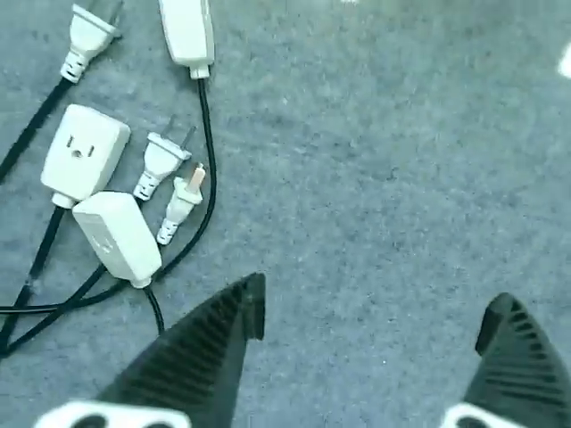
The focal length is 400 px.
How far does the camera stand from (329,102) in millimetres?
250

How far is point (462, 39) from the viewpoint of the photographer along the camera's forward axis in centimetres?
25.2

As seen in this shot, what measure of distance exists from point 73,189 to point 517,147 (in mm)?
271

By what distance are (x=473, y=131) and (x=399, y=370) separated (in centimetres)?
16.4

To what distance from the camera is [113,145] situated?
223mm

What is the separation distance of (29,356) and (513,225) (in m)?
0.320

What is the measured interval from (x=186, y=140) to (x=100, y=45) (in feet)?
0.232

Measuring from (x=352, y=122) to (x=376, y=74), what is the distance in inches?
1.28

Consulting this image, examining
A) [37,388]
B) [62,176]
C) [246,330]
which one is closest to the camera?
[246,330]

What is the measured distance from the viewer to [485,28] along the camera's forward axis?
0.253 m

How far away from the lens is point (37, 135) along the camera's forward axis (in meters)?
0.239

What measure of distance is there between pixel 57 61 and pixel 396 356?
10.98 inches

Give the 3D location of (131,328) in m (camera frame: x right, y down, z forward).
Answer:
(-0.103, 0.072, 0.254)

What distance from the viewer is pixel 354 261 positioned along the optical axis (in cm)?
26.1

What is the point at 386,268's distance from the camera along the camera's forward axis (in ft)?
0.862

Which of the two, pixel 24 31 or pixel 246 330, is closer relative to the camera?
pixel 246 330

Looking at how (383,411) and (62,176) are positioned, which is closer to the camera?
(62,176)

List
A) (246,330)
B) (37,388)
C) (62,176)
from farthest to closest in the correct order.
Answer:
(37,388) > (62,176) > (246,330)

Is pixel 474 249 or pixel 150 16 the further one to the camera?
pixel 474 249

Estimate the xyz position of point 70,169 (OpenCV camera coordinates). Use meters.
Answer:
(-0.125, -0.025, 0.224)

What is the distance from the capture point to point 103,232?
21.2cm

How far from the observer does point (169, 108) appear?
24.3 centimetres

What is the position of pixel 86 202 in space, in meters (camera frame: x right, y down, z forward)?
(-0.112, -0.006, 0.216)
